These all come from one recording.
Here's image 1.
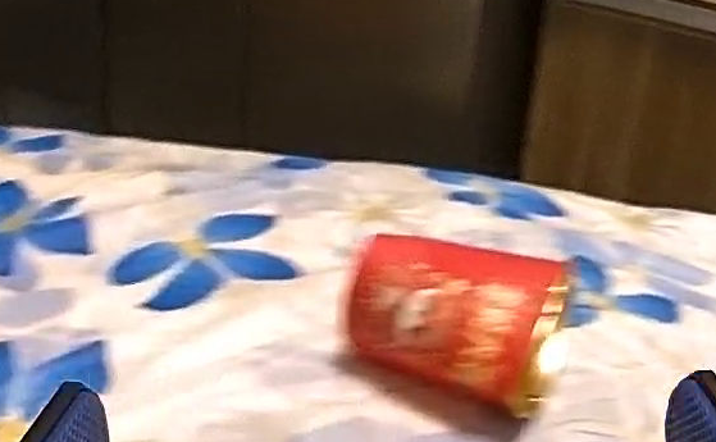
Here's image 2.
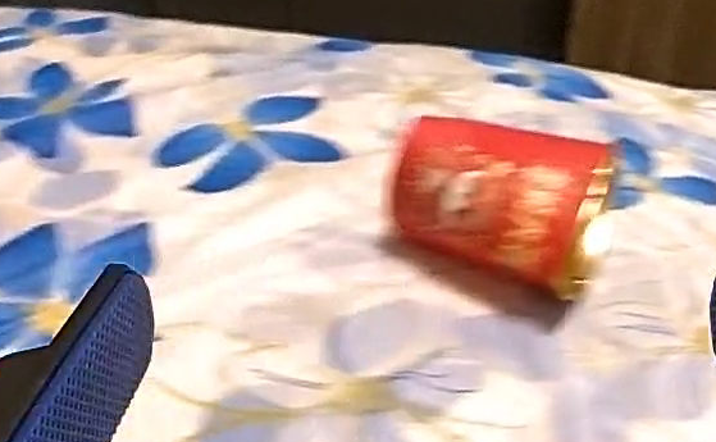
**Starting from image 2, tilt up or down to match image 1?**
up

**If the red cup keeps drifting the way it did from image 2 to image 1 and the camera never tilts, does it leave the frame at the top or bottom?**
bottom

